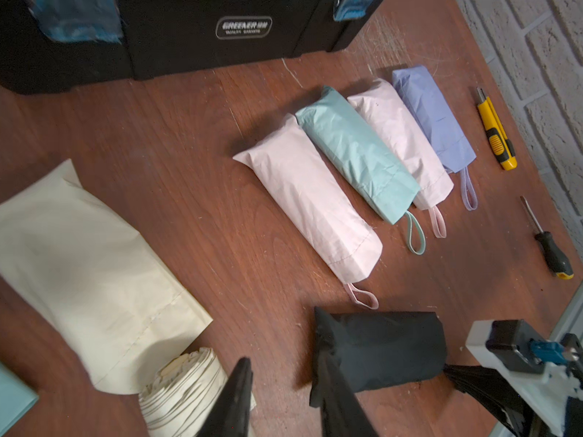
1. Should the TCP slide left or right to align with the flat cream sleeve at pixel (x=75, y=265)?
left
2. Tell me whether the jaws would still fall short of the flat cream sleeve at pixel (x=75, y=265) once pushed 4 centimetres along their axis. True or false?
true
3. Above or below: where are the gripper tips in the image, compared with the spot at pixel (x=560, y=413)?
above
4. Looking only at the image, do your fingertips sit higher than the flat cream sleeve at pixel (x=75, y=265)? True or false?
false
